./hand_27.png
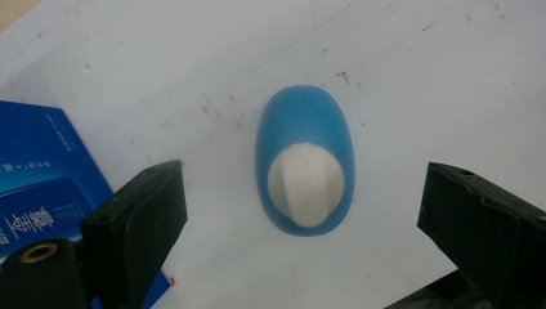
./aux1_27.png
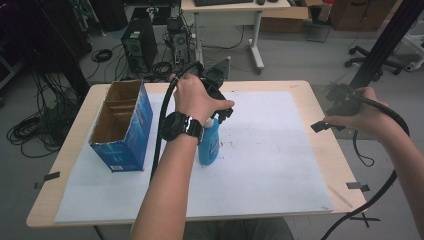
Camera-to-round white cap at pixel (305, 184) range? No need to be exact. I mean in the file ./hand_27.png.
11 cm

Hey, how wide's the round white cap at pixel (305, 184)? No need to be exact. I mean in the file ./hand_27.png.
3 cm

